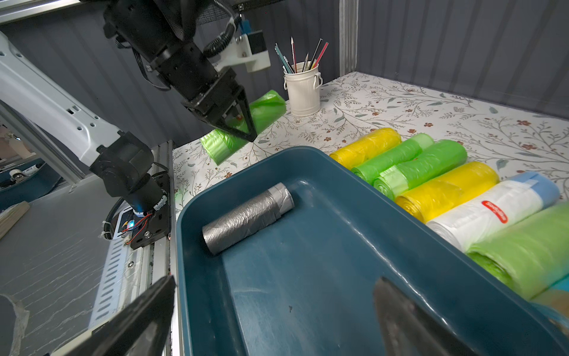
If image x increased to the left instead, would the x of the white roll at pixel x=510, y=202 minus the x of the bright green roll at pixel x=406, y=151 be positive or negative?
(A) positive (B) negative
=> (B) negative
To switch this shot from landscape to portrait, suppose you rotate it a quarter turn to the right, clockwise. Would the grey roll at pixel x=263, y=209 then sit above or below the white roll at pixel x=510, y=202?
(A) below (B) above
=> (B) above
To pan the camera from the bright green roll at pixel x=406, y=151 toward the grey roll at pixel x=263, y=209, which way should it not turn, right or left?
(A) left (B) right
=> (B) right
